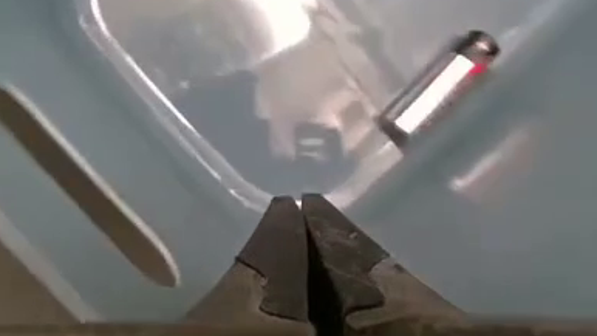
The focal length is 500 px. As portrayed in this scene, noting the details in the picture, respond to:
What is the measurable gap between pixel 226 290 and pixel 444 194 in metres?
0.166

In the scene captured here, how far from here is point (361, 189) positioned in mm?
218

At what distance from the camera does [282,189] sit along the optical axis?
21.4 cm

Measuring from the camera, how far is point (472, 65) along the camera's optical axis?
0.217m

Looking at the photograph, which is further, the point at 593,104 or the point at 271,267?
the point at 593,104

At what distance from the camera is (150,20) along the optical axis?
195mm

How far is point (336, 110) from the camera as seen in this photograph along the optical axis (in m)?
0.213

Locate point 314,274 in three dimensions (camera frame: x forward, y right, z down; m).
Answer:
(0.081, 0.002, 0.017)

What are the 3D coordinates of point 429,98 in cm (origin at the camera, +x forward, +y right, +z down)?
(21.6, 5.4, -2.9)

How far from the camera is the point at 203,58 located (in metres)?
0.200

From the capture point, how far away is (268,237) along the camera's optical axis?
0.276 ft

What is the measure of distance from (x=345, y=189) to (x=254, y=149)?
0.042 metres

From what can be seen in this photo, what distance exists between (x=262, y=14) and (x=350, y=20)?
0.037 m

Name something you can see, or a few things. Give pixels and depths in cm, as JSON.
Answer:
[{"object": "blue bin", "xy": [438, 85], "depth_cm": 21.6}]

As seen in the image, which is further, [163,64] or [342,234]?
[163,64]

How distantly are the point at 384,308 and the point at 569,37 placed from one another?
206 mm

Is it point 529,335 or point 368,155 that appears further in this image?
point 368,155

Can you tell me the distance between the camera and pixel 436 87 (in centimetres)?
21.6
